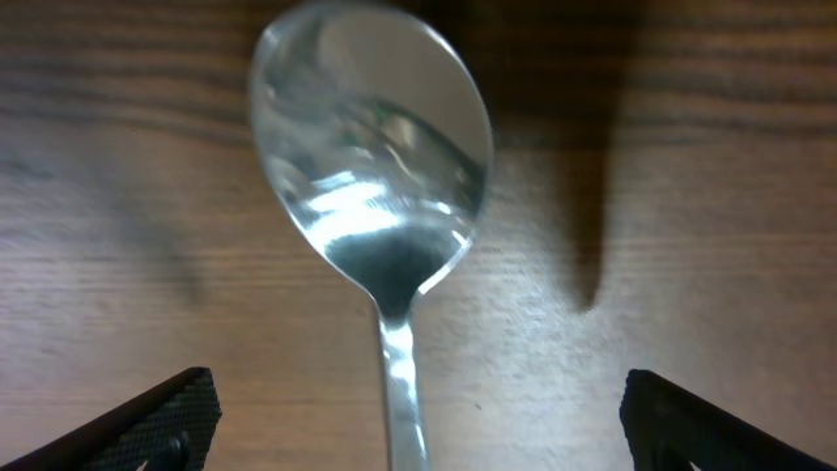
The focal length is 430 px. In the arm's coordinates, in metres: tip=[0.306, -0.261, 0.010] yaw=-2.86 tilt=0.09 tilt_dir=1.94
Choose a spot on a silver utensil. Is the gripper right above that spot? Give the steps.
Silver utensil: at (373, 130)
Going straight down, the gripper lands at: (414, 333)
Offset right in the image ~ -0.008 m
Offset up in the image ~ 0.056 m
Image right, in the arm's axes = (cos(yaw), sin(yaw)) = (cos(-2.86), sin(-2.86)) = (-0.961, -0.278)
Image up, in the arm's axes = (-sin(yaw), cos(yaw)) = (0.278, -0.961)
Move = offset right * image right + offset up * image up = -0.008 * (-0.961, -0.278) + 0.056 * (0.278, -0.961) = (0.023, -0.052) m
Goal = tip + move = (0.306, -0.261) + (0.023, -0.052) = (0.329, -0.313) m
Distance to move = sqrt(0.023**2 + (-0.052)**2) = 0.057 m
Lined up (within 0.02 m)? 0.057 >= 0.02, so no
